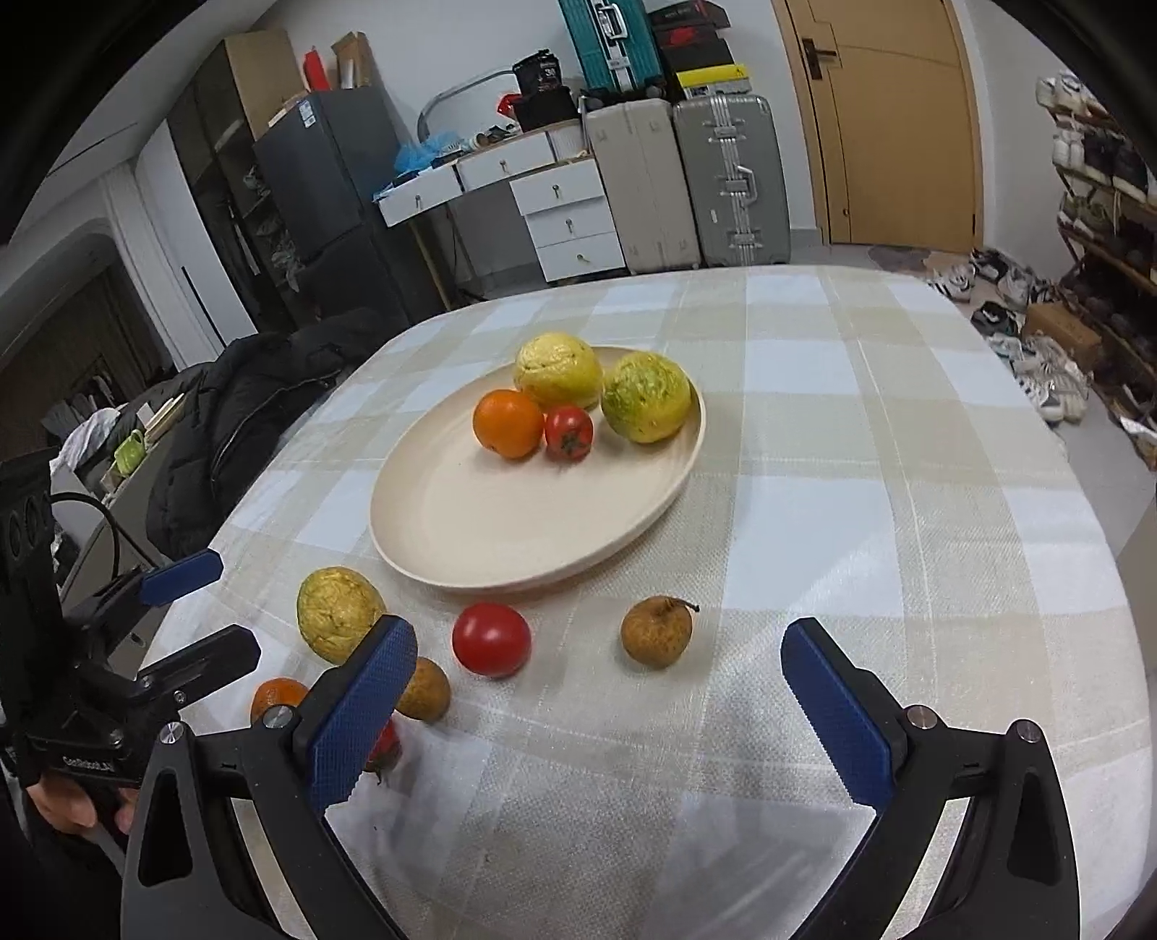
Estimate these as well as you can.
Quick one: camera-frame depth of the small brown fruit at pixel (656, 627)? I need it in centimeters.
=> 14.5cm
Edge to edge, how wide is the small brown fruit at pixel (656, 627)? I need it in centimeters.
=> 2.4cm
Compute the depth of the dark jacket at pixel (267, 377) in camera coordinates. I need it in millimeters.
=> 633mm
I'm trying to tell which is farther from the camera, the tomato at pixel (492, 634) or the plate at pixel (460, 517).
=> the plate
